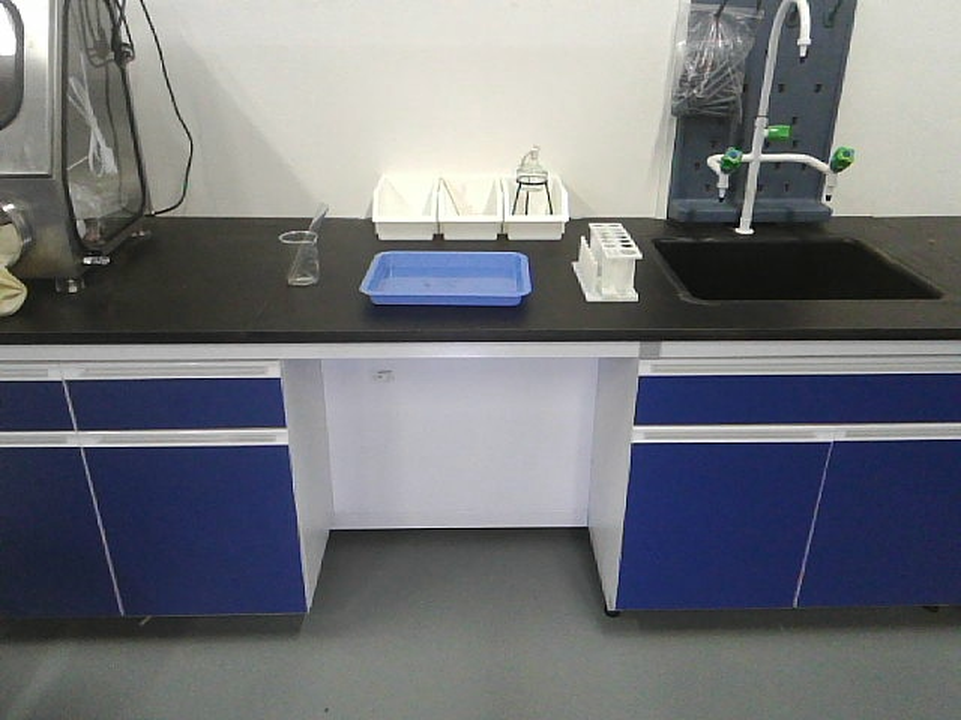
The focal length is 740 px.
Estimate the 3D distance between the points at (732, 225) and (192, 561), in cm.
149.1
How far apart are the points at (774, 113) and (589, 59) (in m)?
0.486
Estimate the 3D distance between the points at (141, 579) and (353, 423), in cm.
57.0
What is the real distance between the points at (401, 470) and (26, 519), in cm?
81.0
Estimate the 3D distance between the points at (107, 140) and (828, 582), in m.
2.012
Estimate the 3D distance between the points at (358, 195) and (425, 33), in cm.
43.8
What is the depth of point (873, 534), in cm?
153.9
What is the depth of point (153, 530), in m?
1.543
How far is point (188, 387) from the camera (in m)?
1.401
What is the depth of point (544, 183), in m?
1.908
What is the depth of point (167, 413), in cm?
142.0
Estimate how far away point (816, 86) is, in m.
1.822
